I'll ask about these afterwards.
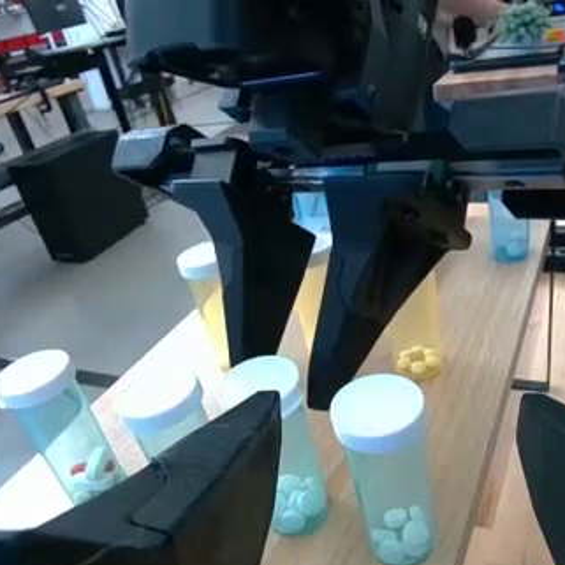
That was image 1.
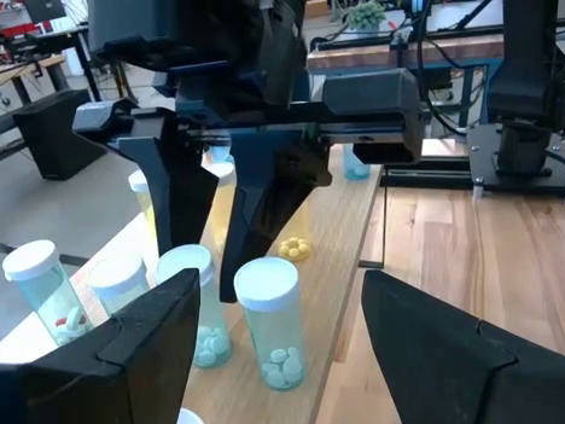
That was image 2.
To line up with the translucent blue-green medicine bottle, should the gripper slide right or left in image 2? Left.
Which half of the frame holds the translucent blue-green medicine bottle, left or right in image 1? Right.
